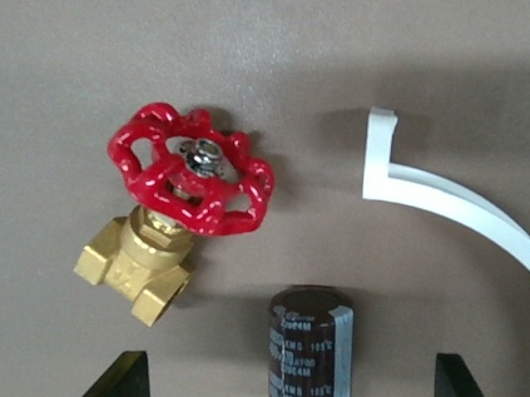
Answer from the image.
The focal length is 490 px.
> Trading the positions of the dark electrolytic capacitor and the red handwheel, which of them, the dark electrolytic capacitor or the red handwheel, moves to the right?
The red handwheel.
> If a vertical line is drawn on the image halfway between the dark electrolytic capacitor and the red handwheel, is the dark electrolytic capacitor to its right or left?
Right.
